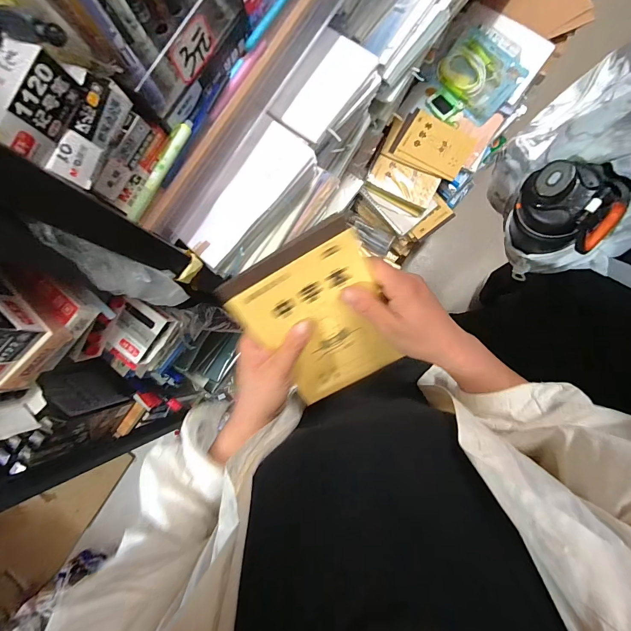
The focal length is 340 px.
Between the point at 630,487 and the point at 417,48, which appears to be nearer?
the point at 630,487

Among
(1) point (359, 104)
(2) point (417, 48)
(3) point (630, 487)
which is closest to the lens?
(3) point (630, 487)

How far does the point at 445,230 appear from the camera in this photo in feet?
4.721

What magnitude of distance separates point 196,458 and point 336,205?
1.856 feet

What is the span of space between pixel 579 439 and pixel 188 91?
445mm

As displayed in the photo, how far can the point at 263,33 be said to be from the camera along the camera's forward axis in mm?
351

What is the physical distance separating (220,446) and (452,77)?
3.382 ft

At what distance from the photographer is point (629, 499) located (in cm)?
20.8

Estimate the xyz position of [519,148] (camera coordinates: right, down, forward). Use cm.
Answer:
(26.5, -21.6, 43.9)

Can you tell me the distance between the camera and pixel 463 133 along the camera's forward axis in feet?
2.832

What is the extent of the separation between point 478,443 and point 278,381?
176 mm

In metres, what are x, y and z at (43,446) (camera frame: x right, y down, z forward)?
(-0.391, 0.189, 0.487)

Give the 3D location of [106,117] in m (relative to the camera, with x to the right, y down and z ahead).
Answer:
(-0.160, -0.152, 0.259)

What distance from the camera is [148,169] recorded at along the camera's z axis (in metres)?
0.341

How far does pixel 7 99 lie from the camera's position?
201mm

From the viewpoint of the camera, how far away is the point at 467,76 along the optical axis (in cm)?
86.9

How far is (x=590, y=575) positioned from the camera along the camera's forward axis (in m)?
0.151

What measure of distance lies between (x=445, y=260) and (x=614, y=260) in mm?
1092

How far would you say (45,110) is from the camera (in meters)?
0.220

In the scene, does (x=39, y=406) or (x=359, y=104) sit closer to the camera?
(x=39, y=406)

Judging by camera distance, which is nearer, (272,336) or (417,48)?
(272,336)

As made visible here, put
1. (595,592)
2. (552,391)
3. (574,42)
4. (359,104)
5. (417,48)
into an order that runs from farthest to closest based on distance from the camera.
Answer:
1. (574,42)
2. (417,48)
3. (359,104)
4. (552,391)
5. (595,592)

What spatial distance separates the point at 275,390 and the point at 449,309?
1351 mm
